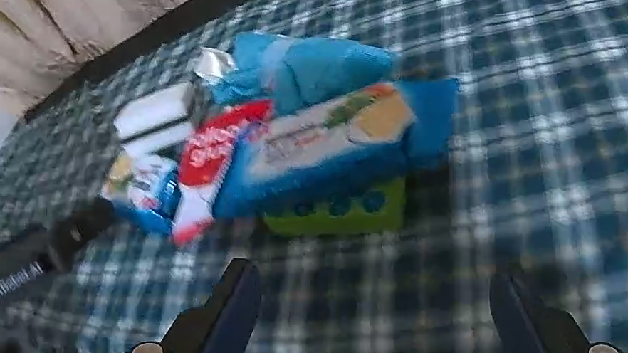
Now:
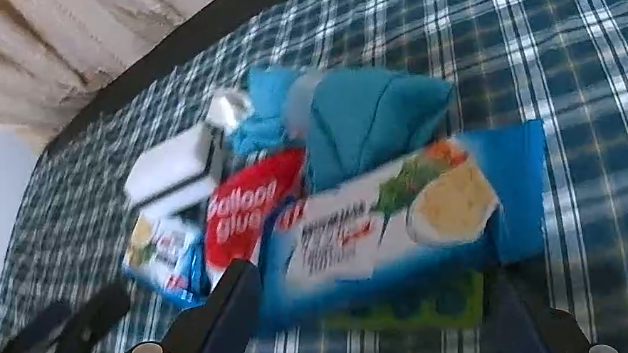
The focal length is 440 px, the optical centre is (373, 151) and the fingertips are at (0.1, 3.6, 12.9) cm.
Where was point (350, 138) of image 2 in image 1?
[311, 82]
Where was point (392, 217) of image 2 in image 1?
[335, 129]
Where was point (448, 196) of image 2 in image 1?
[378, 115]
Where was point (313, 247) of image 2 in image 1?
[273, 150]
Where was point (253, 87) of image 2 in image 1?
[236, 48]
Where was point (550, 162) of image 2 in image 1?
[465, 113]
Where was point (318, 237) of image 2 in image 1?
[278, 144]
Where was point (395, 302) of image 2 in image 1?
[333, 202]
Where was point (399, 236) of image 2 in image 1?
[339, 139]
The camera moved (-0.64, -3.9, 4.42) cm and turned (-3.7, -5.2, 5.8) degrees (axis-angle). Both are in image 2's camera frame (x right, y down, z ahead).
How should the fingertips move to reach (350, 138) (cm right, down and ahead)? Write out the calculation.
Same point in image 1: (311, 82)
Lens distortion: small
With the camera's turn undone = (311, 82) rotated by (3.7, 5.2, -5.8) degrees = (343, 58)
Shift in y = 58 − 138 = -80 px
Pixels from centre = 58 − 151 = -93 px
Depth = (focal length × move down − pixels from centre × move ahead) / shift = (440 × (-3.9) − (-93) × 4.42) / (-80) = (-1716 − (-411.06)) / (-80) = -1304.94 / (-80) = 16.3 cm
Right of the camera = (x − centre x) × depth / focal length = (350 − 373) × 16.3 / 440 = -0.9 cm
Down from the camera = (y − centre y) × depth / focal length = (138 − 151) × 16.3 / 440 = -0.5 cm
From the fingertips = (right, down, depth) − fingertips = (-0.9, -0.5, 16.3) − (0.1, 3.6, 12.9) = (-1.0, -4.1, 3.4) cm
Between the fingers? no
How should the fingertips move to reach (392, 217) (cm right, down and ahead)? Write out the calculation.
Same point in image 1: (335, 129)
Lens distortion: small
With the camera's turn undone = (335, 129) rotated by (3.7, 5.2, -5.8) degrees = (371, 103)
Shift in y = 103 − 217 = -114 px
Pixels from centre = 103 − 151 = -48 px
Depth = (focal length × move down − pixels from centre × move ahead) / shift = (440 × (-3.9) − (-48) × 4.42) / (-114) = (-1716 − (-212.16)) / (-114) = -1503.84 / (-114) = 13.2 cm
Right of the camera = (x − centre x) × depth / focal length = (392 − 373) × 13.2 / 440 = 0.6 cm
Down from the camera = (y − centre y) × depth / focal length = (217 − 151) × 13.2 / 440 = 2.0 cm
From the fingertips = (right, down, depth) − fingertips = (0.6, 2.0, 13.2) − (0.1, 3.6, 12.9) = (0.5, -1.6, 0.3) cm
Between the fingers? maybe
